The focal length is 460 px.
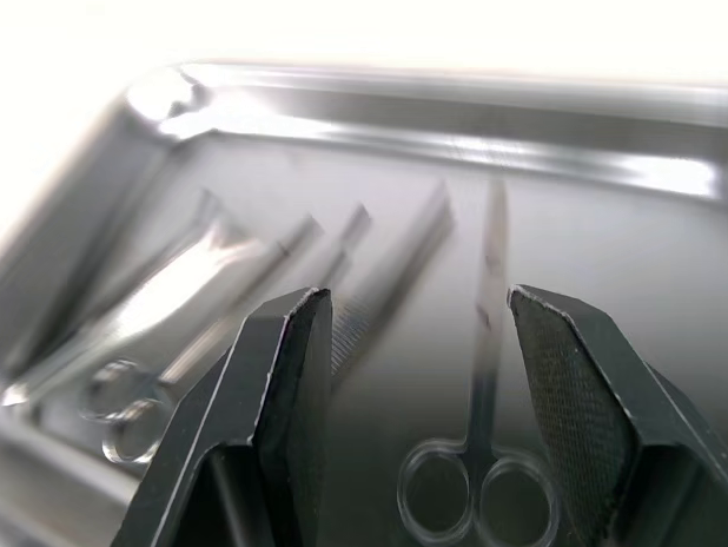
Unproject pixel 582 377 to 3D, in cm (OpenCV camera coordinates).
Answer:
(3.2, 1.5, 6.7)

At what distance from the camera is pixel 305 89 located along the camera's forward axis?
0.647 feet

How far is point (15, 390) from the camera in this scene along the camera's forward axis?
0.16m

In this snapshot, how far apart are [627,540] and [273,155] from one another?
175mm

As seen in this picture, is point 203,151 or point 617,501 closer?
point 617,501

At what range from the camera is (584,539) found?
6.9 centimetres

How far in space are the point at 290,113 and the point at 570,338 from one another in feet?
0.54

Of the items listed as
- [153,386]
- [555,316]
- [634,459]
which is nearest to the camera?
[634,459]

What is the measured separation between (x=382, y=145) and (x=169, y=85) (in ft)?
0.39

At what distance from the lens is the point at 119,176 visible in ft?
0.70

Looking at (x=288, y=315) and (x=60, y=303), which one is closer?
(x=288, y=315)

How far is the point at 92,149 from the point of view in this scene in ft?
0.73

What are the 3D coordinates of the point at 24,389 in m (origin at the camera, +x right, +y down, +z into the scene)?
(-0.116, 0.040, 0.158)

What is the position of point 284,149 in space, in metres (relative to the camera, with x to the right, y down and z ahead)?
(-0.034, -0.053, 0.197)

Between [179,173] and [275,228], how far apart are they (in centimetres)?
6.7

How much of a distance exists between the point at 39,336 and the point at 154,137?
0.10m

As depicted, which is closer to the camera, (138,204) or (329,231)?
(329,231)

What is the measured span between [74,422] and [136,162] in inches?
4.83

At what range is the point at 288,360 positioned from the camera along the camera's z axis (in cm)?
6.6

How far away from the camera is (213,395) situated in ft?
0.20

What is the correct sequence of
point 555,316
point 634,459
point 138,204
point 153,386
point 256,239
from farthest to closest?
point 138,204 > point 256,239 > point 153,386 > point 555,316 > point 634,459

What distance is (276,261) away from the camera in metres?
0.16

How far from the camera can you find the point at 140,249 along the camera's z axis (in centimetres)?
18.8
